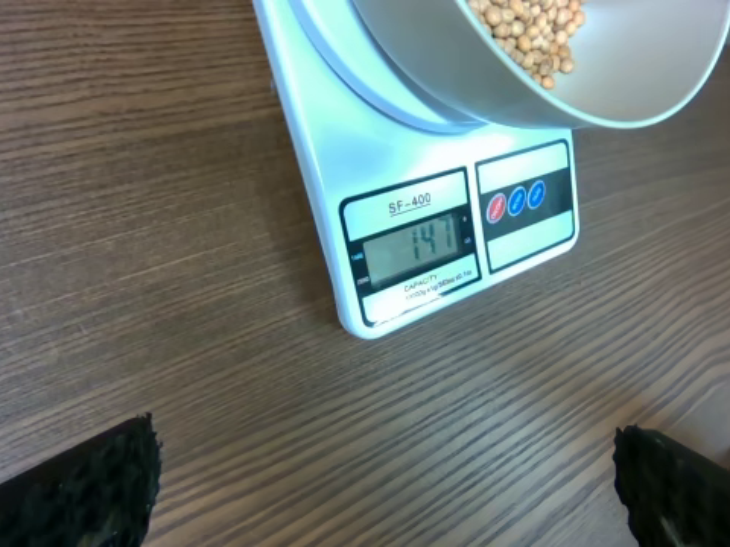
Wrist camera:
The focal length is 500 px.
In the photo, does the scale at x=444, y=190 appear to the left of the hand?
No
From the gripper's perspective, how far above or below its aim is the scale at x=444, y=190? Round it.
Up 1 cm
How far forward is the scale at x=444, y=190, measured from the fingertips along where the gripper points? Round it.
~14 cm
